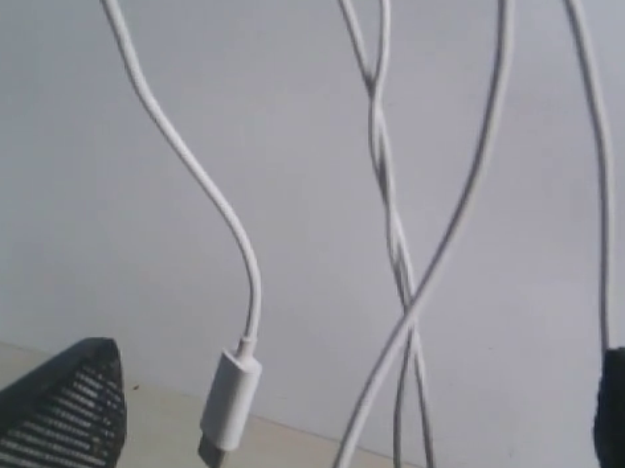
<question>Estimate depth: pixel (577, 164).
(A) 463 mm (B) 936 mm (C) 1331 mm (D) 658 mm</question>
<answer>A</answer>
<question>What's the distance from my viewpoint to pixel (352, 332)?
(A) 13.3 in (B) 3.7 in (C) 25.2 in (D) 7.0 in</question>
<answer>C</answer>
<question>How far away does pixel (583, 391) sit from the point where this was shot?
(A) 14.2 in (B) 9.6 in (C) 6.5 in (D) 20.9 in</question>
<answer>D</answer>
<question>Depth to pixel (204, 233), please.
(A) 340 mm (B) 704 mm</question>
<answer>B</answer>
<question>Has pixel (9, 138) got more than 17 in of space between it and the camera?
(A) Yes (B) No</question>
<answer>A</answer>
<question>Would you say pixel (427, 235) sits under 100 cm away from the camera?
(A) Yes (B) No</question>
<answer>A</answer>
